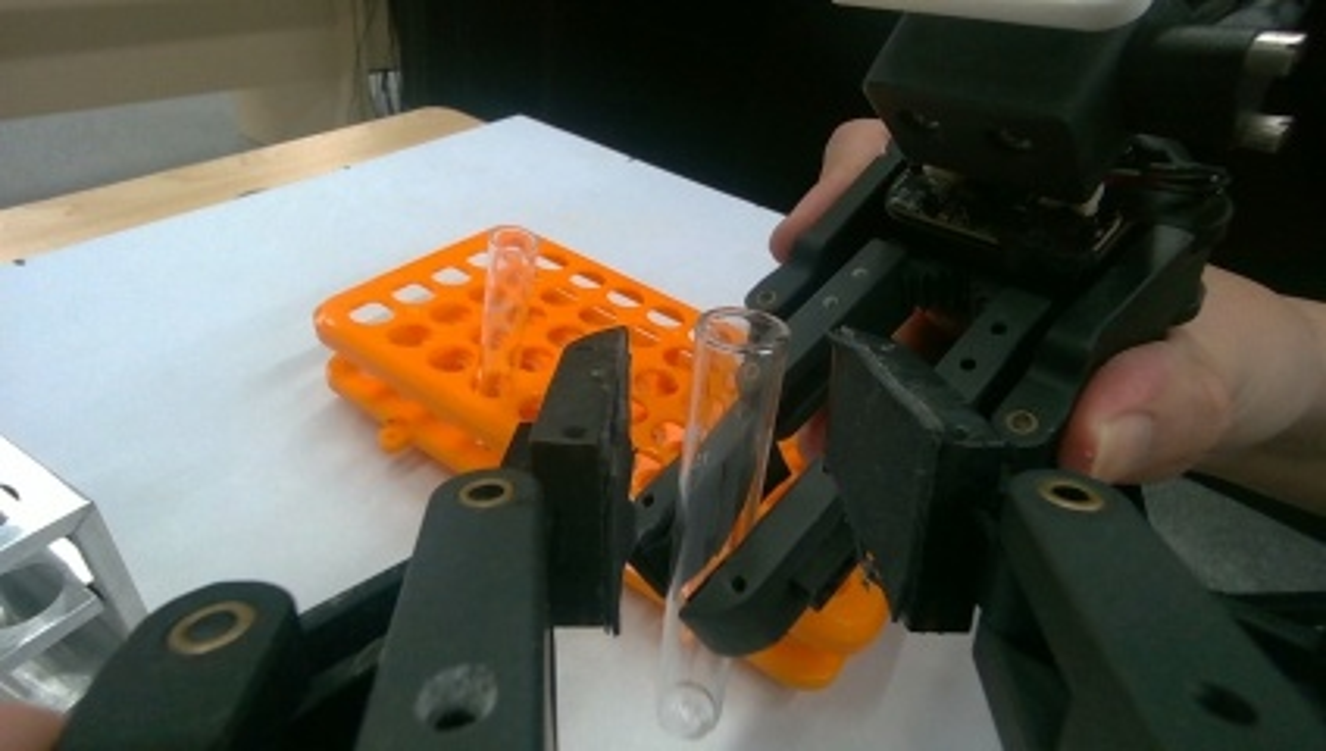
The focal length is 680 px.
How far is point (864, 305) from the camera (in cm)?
15.5
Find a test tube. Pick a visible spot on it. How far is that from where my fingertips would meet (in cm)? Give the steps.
Where the fingertips would meet: at (722, 387), depth ≈ 11.2 cm
Test tube: at (739, 361), depth ≈ 10.2 cm
Forward = object depth − fingertip depth = 10.2 − 11.2 = -1.0 cm
Right of the fingertips ≈ 0.2 cm
Down from the fingertips ≈ -0.4 cm
Straight-line distance = √(forward² + right² + down²) = √((-1.0)² + 0.2² + (-0.4)²) = 1.1 cm
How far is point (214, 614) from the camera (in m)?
0.059
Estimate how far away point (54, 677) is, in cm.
17.5
